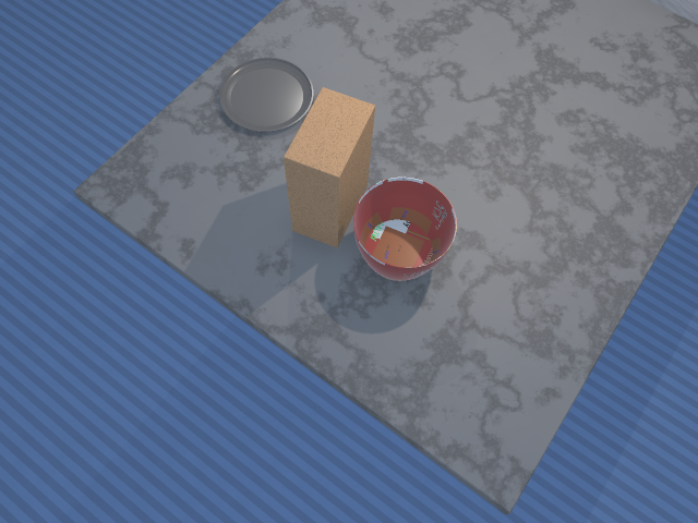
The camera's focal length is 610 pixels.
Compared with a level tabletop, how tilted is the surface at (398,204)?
74°
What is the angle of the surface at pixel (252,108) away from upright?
90°
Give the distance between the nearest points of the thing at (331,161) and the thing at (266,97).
11.2 cm
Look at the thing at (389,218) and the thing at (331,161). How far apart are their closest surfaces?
1.7 cm
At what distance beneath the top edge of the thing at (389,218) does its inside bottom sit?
10.4 cm
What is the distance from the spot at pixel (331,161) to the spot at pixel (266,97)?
40.0 cm
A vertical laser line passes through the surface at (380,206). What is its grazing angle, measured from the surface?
15°
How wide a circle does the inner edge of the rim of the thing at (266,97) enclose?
17.9 cm
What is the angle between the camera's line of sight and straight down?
25°
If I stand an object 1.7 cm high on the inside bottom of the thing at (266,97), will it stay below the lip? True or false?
False
